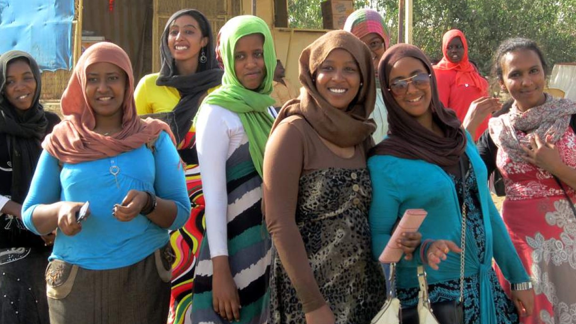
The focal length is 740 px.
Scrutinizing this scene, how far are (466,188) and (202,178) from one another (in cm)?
105

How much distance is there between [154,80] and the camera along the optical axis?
404 cm

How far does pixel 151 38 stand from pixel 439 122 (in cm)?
1088

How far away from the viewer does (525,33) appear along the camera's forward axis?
60.7 feet

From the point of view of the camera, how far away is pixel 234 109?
3.07m

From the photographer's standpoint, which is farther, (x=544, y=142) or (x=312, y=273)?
(x=544, y=142)

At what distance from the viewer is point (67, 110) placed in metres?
2.95

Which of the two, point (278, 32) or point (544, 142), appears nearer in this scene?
point (544, 142)

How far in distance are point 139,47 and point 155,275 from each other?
426 inches

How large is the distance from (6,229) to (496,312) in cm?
232

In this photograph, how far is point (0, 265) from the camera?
3650mm

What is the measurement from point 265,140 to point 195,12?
1270 millimetres

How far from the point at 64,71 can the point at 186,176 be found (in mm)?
7440

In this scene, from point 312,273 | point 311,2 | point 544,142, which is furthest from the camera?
point 311,2

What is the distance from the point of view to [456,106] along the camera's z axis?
6.32 meters

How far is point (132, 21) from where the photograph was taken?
43.2 ft

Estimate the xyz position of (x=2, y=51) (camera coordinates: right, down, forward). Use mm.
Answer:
(-3958, -1526, 10319)

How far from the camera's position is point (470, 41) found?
18.5 m

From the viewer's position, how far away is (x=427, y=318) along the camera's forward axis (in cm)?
262

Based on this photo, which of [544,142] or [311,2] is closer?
[544,142]

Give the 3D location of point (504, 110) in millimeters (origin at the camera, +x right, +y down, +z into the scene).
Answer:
(1058, -253, 3639)

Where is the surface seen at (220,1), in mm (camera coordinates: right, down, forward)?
(-1041, -2487, 11539)

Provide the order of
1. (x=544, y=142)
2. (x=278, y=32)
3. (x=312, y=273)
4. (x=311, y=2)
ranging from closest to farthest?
(x=312, y=273), (x=544, y=142), (x=278, y=32), (x=311, y=2)
